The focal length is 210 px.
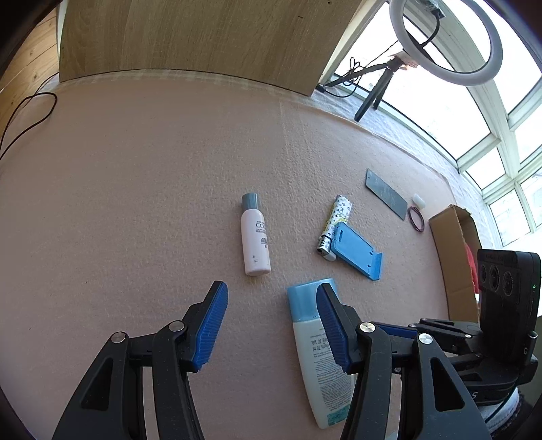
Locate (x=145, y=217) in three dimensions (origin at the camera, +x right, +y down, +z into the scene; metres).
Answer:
(-0.109, -0.012, 0.156)

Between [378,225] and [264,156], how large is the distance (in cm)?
17.2

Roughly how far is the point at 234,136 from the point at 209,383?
25.1 cm

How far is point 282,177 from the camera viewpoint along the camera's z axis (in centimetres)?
22.6

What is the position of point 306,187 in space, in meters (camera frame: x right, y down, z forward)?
(0.040, -0.051, 0.234)

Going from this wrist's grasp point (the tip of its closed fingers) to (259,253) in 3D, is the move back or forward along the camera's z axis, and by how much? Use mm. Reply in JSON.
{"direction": "forward", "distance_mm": 30}

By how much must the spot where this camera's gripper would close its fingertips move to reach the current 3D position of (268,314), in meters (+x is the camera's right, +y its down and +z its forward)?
(-0.002, 0.033, 0.032)

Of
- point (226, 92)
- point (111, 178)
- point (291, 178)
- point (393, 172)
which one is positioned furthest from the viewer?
point (393, 172)

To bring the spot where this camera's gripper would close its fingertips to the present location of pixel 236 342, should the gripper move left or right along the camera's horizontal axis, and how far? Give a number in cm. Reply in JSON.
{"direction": "left", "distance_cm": 2.7}

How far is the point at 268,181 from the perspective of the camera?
0.217m

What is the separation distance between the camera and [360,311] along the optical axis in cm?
19.3

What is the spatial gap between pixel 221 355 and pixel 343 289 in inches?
5.16

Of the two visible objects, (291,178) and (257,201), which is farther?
(291,178)

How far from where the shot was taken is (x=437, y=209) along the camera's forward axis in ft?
1.215

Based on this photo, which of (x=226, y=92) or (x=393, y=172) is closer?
(x=226, y=92)

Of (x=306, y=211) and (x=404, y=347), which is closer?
(x=404, y=347)

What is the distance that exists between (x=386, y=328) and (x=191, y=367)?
170 mm

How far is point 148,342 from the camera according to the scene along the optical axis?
0.225 feet

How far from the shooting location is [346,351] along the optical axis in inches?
2.68

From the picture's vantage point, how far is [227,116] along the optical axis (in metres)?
0.240

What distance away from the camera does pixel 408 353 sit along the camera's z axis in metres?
0.061

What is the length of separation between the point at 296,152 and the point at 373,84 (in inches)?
18.49

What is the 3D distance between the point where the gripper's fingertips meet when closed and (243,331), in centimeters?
5.2

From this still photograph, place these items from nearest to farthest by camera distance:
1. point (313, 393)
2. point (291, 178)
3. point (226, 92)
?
1. point (313, 393)
2. point (291, 178)
3. point (226, 92)

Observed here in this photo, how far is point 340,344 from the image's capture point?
74 mm

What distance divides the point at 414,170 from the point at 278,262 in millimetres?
422

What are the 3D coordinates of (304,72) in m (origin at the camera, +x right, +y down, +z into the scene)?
(0.060, -0.294, 0.300)
